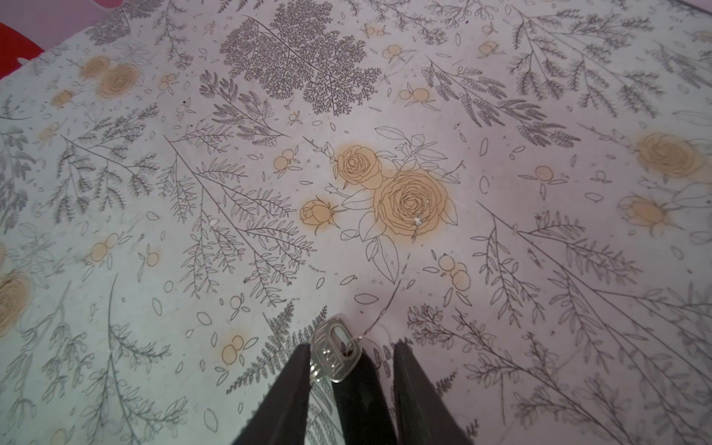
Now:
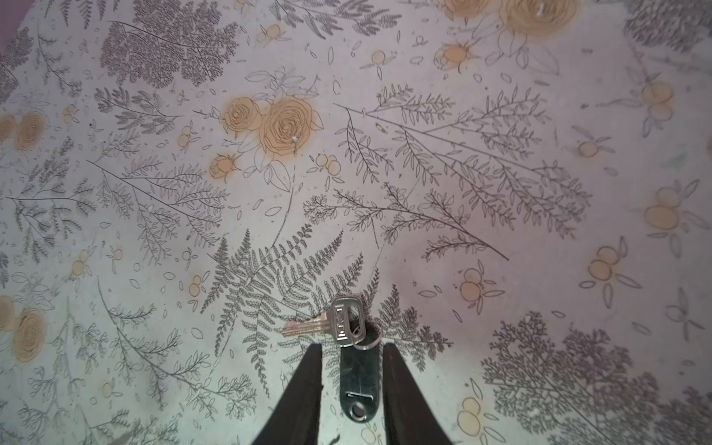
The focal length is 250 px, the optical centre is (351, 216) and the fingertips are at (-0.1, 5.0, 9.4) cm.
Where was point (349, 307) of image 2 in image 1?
out of view
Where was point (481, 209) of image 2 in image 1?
[672, 441]
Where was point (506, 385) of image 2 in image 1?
out of view
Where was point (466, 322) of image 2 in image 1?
out of view
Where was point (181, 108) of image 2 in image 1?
[290, 128]
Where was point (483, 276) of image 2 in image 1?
out of view
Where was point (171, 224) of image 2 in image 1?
[231, 254]
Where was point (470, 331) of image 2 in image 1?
out of view
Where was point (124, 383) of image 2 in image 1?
[85, 443]
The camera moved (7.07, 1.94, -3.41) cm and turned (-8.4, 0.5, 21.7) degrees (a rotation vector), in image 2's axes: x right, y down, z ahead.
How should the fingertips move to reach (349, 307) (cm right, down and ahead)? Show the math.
Match in image 1: out of view, so can't triangulate
Estimated depth ≈ 14.8 cm
Right of the camera ≈ -0.1 cm
Down from the camera ≈ 5.0 cm
Offset = (right, down, depth) − fingertips = (-0.1, 5.0, 14.8) − (-0.1, 5.0, 9.4) = (0.0, 0.0, 5.4) cm
If I closed now, would that point be between the fingertips? no
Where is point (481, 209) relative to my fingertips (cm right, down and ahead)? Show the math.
Match in image 1: (672, 441)
Lens distortion: small
Without the rotation = (672, 441) rotated by (8.4, -0.5, -21.7) degrees = (691, 264)
Shift in x = 691 − 481 = 210 px
Pixels from centre = 691 − 351 = 340 px
Depth = (focal length × move right − pixels from centre × move ahead) / shift = (250 × 7.07 − 340 × (-3.41)) / 210 = (1767.5 − (-1159.4)) / 210 = 2926.9 / 210 = 13.9 cm
Right of the camera = (x − centre x) × depth / focal length = (481 − 351) × 13.9 / 250 = 7.2 cm
Down from the camera = (y − centre y) × depth / focal length = (209 − 216) × 13.9 / 250 = -0.4 cm
Offset = (right, down, depth) − fingertips = (7.2, -0.4, 13.9) − (-0.1, 5.0, 9.4) = (7.3, -5.4, 4.5) cm
If I closed now, would that point be between the fingertips? no
